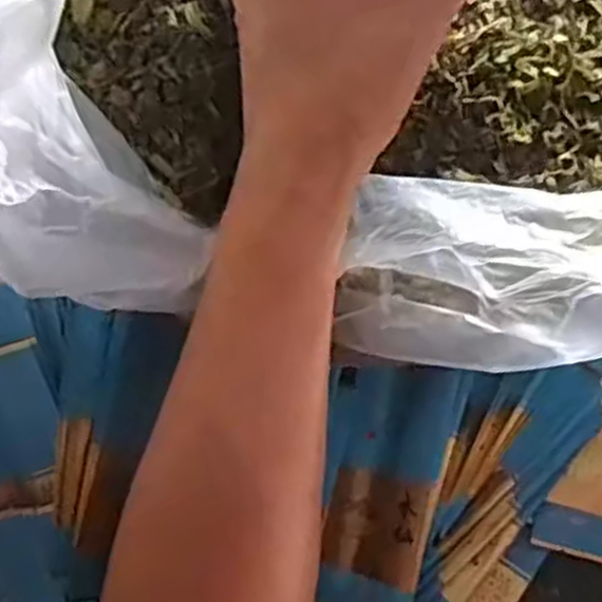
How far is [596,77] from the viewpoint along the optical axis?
307 mm

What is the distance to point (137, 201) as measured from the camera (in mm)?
276

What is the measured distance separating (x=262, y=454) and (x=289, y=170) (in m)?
0.100

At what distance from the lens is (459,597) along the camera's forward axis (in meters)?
0.362

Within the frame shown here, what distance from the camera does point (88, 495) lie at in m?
0.351

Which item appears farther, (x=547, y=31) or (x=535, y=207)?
(x=547, y=31)

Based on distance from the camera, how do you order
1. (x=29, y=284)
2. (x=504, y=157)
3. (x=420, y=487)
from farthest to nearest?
(x=420, y=487), (x=504, y=157), (x=29, y=284)

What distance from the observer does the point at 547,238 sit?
253 mm

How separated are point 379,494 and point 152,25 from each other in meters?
0.219

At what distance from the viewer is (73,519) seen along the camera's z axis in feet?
1.144

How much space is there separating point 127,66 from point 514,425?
220mm

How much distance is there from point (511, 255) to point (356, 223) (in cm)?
6.4

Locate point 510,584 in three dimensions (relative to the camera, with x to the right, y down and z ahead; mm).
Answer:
(100, 135, 367)

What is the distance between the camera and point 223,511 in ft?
0.925

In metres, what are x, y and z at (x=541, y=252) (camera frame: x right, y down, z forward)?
(0.078, -0.016, 0.254)

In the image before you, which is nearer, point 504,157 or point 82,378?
point 504,157

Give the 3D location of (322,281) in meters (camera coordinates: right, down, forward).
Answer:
(0.008, -0.007, 0.287)

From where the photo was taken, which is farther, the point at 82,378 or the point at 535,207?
the point at 82,378

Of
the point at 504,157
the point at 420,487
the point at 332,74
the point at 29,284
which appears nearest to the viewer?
the point at 332,74

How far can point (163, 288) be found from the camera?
29.6cm

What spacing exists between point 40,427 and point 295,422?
5.58 inches

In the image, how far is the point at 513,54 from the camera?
1.002ft

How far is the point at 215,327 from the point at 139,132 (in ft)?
0.247
